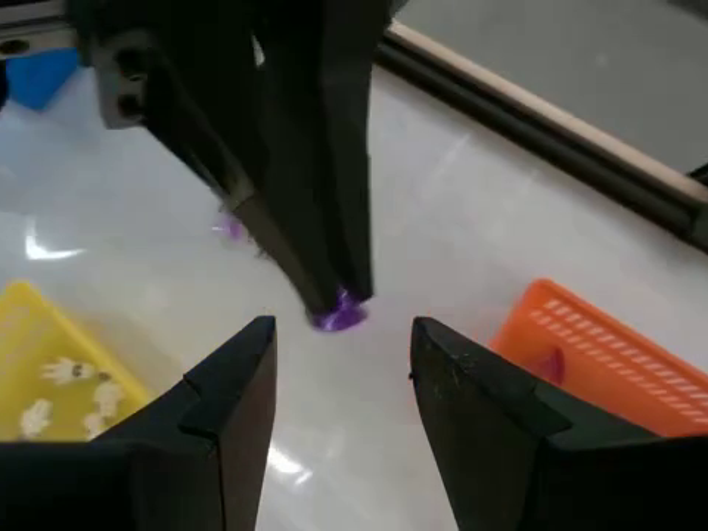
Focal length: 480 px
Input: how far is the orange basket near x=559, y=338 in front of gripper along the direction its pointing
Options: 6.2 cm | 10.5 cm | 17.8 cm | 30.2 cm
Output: 17.8 cm
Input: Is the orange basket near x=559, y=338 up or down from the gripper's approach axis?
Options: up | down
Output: down
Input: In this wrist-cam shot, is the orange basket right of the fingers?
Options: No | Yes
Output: Yes
